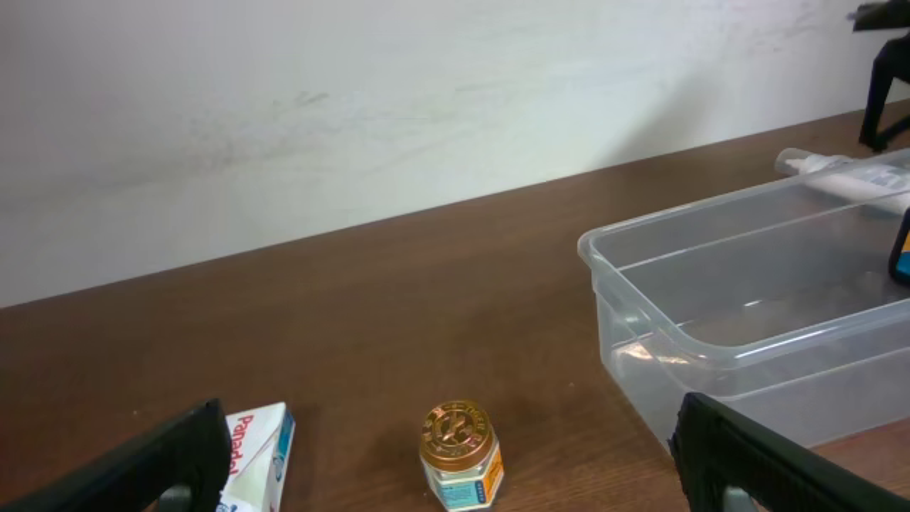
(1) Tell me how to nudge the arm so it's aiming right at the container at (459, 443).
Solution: The horizontal and vertical correction to target the container at (459, 443) is 0.2 cm right and 11.7 cm down.
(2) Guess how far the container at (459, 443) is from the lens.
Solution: From where the picture was taken, the container at (459, 443) is about 23.6 cm away.
